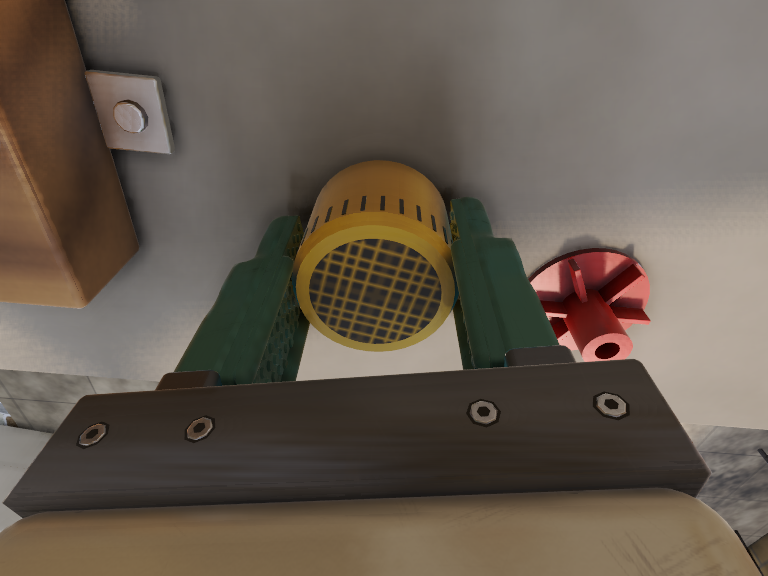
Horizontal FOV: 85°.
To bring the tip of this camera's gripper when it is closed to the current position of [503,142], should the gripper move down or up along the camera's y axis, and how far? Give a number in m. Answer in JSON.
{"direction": "up", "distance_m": 0.032}

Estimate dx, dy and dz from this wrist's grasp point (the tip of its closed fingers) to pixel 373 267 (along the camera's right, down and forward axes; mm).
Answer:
(-1, 11, -33)

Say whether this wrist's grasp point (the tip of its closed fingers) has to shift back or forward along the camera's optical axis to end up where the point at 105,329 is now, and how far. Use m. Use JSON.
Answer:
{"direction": "forward", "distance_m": 0.046}

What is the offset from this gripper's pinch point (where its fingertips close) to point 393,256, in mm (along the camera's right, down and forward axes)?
(5, 8, -35)

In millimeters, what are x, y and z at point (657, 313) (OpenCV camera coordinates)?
(121, 11, 184)

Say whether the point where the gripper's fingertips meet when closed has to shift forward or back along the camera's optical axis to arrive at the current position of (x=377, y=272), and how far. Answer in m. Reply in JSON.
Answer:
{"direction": "back", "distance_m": 0.032}

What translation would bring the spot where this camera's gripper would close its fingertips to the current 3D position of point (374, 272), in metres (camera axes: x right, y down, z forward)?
(-0.001, 0.013, -0.032)

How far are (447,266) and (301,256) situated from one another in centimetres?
4.2

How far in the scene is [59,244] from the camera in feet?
0.411

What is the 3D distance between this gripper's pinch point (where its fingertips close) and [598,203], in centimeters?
8.2

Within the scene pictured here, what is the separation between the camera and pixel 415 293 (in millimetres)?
125

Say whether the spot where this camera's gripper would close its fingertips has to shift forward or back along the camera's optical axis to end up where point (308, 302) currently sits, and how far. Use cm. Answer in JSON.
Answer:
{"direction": "back", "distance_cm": 2.4}

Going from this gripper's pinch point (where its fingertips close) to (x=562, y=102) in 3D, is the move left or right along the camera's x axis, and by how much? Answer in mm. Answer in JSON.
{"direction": "right", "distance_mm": 59}

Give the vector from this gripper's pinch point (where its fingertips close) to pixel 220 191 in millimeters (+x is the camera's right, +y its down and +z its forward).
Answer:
(-59, -19, 2)

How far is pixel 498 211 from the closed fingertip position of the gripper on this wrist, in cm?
4.7

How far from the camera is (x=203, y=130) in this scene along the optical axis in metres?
0.142

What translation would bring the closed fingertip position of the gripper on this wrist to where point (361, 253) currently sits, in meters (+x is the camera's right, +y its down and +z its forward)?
(-0.004, 0.007, -0.035)

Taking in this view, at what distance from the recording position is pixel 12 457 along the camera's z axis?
4.685ft

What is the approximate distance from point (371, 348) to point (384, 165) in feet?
0.205

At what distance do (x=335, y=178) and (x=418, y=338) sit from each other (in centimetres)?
6.2
